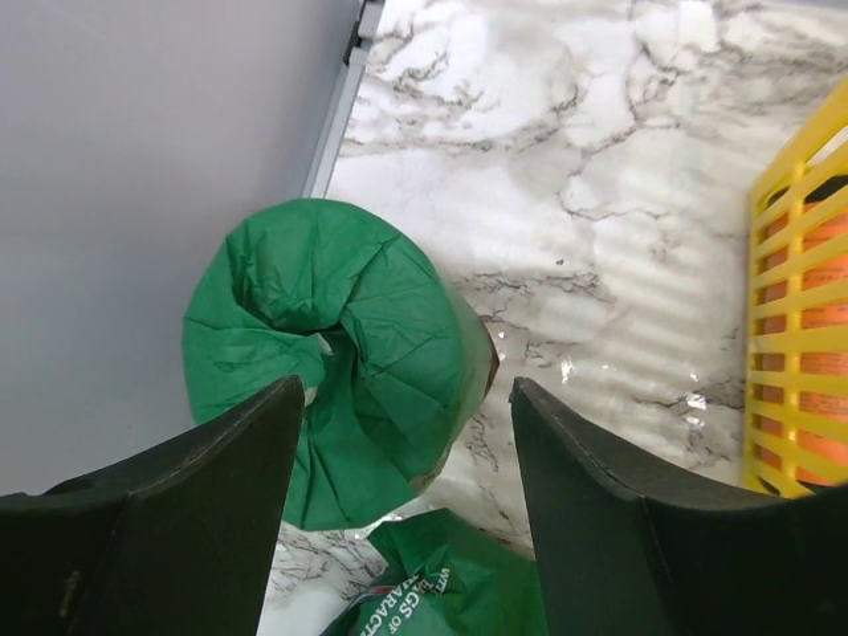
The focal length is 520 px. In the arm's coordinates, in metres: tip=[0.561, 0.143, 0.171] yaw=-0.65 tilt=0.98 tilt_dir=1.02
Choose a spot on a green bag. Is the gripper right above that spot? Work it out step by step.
Green bag: pixel (316, 292)
Where the gripper would land: (423, 386)
Offset right in the picture: about -0.037 m
Offset up in the picture: about 0.034 m
Picture right, in the arm's axes = (cos(yaw), sin(yaw)) = (cos(-0.65), sin(-0.65)) = (0.796, -0.605)
Picture up, in the arm's axes = (-sin(yaw), cos(yaw)) = (0.605, 0.796)
Move = offset right * picture right + offset up * picture up = -0.037 * (0.796, -0.605) + 0.034 * (0.605, 0.796) = (-0.009, 0.049) m
Target = tip + move = (0.561, 0.143) + (-0.009, 0.049) = (0.552, 0.192) m
Distance to move = sqrt((-0.009)^2 + 0.049^2) = 0.050 m
Lined up (within 0.02 m)? 0.050 >= 0.02, so no
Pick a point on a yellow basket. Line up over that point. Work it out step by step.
Yellow basket: pixel (796, 391)
Where the gripper would land: (423, 386)
Offset right in the picture: about 0.139 m
Offset up in the picture: about -0.002 m
Picture right, in the arm's axes = (cos(yaw), sin(yaw)) = (cos(-0.65), sin(-0.65)) = (0.796, -0.605)
Picture up, in the arm's axes = (-sin(yaw), cos(yaw)) = (0.605, 0.796)
Move = offset right * picture right + offset up * picture up = 0.139 * (0.796, -0.605) + (-0.002) * (0.605, 0.796) = (0.109, -0.086) m
Target = tip + move = (0.561, 0.143) + (0.109, -0.086) = (0.670, 0.057) m
Distance to move = sqrt(0.109^2 + (-0.086)^2) = 0.139 m
Already lined up (within 0.02 m)? 0.139 >= 0.02, so no
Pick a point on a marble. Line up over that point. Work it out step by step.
Marble: pixel (570, 151)
Where the gripper would land: (423, 386)
Offset right in the picture: about 0.065 m
Offset up in the picture: about 0.125 m
Picture right, in the arm's axes = (cos(yaw), sin(yaw)) = (cos(-0.65), sin(-0.65)) = (0.796, -0.605)
Picture up, in the arm's axes = (-sin(yaw), cos(yaw)) = (0.605, 0.796)
Move = offset right * picture right + offset up * picture up = 0.065 * (0.796, -0.605) + 0.125 * (0.605, 0.796) = (0.127, 0.060) m
Target = tip + move = (0.561, 0.143) + (0.127, 0.060) = (0.688, 0.203) m
Distance to move = sqrt(0.127^2 + 0.060^2) = 0.140 m
Already lined up (within 0.02 m)? 0.140 >= 0.02, so no
